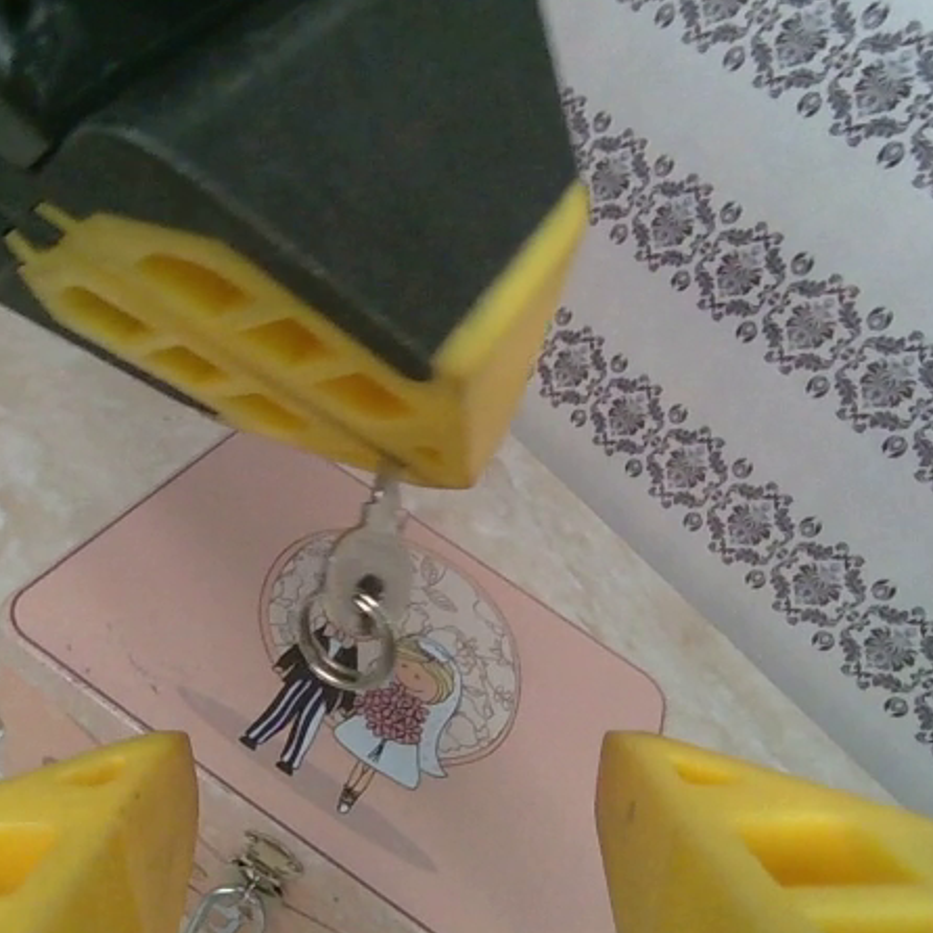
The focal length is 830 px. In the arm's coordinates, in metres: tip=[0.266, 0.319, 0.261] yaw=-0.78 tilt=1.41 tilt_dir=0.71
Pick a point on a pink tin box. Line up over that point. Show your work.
Pink tin box: at (446, 839)
Spot straight below the gripper: below the image
Gap right in the image ~ 0.092 m
Gap up in the image ~ 0.096 m
Image right, in the arm's axes = (cos(yaw), sin(yaw)) = (cos(-0.78), sin(-0.78)) = (0.711, -0.703)
Image up, in the arm's axes = (-sin(yaw), cos(yaw)) = (0.703, 0.711)
Move = gap right * image right + gap up * image up = 0.092 * (0.711, -0.703) + 0.096 * (0.703, 0.711) = (0.133, 0.004) m
Target = tip + move = (0.266, 0.319) + (0.133, 0.004) = (0.399, 0.323) m
Length of the move = sqrt(0.133**2 + 0.004**2) = 0.133 m
Lined up before moving (within 0.02 m)? 0.133 >= 0.02, so no
